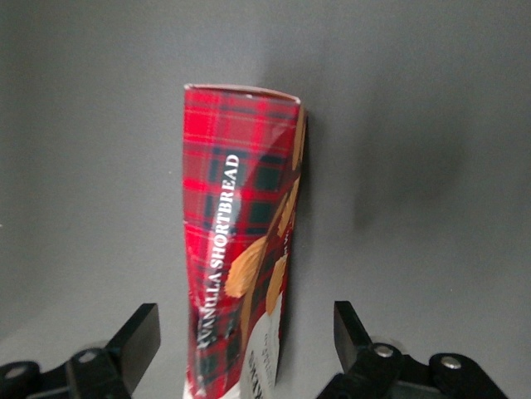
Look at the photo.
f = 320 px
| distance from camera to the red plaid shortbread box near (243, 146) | 11.8 cm |
